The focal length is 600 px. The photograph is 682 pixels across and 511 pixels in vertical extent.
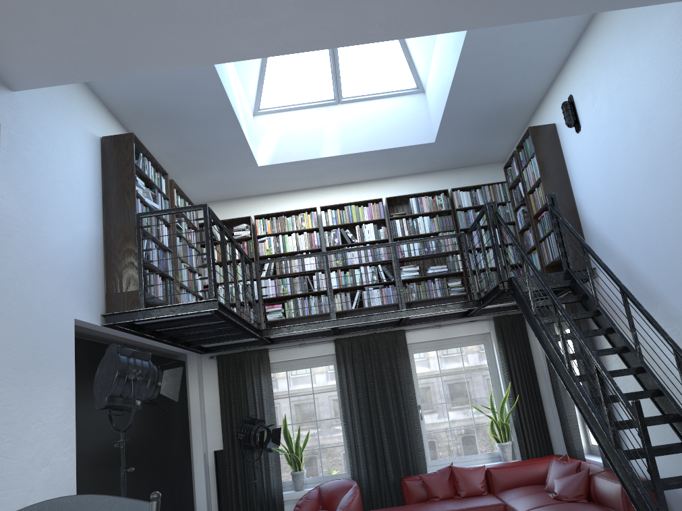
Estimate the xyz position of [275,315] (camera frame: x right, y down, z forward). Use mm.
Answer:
(-846, 770, 7764)

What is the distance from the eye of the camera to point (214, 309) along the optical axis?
485cm

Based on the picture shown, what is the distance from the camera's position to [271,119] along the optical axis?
7.56 m

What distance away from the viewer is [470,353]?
7.98 metres

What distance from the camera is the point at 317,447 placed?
776 cm

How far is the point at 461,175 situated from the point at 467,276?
1883 millimetres

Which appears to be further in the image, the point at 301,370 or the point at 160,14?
the point at 301,370

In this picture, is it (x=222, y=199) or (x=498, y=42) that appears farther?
(x=222, y=199)

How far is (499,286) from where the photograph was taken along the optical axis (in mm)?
6001

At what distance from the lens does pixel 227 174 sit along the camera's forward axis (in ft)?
24.8

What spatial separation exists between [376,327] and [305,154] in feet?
7.98

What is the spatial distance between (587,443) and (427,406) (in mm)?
1935

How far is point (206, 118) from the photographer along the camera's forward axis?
606 cm

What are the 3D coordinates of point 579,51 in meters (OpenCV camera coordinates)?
(2.25, -1.92, 5.57)

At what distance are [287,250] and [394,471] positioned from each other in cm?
310

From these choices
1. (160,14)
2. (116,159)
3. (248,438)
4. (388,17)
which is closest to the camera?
(160,14)

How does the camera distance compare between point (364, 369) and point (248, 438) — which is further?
point (364, 369)

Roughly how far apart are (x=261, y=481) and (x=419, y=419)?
6.85 ft

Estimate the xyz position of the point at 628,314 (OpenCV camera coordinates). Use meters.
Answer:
(2.28, 0.47, 4.77)

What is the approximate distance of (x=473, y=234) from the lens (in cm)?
793

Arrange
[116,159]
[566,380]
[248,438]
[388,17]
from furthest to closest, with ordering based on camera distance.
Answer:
[248,438], [116,159], [566,380], [388,17]

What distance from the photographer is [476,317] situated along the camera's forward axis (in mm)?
7947

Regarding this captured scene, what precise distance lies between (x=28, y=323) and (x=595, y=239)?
4.94 m
